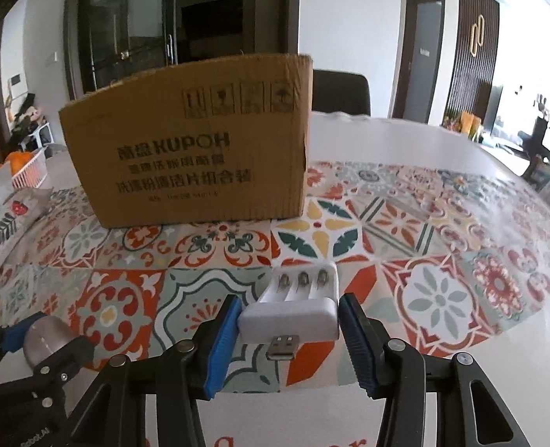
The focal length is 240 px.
### How far does the camera sit from the white USB battery charger at pixel x=292, y=312 (m)? Answer in JSON.
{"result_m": 0.098}

### Could you tell me how far apart point x=391, y=80 and point x=405, y=64 really are (m)? Answer in JSON.
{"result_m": 2.319}

### What's the camera's distance to the dark chair at pixel x=341, y=92 (m)? Answer in JSON.
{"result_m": 0.671}

### How far back from the lens is point x=401, y=53 (m)? Answer in JSON.
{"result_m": 2.470}

### Next, the distance between point x=167, y=151 and the white USB battery charger at pixel x=292, y=312. Give it in m. Answer in JSON.
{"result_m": 0.158}

### How far is point x=201, y=120 to the dark chair at pixel x=341, y=92 (m)? Answer in JSON.
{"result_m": 0.669}

### farther from camera: point x=391, y=80 or point x=167, y=151? Answer in JSON.
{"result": "point x=391, y=80"}

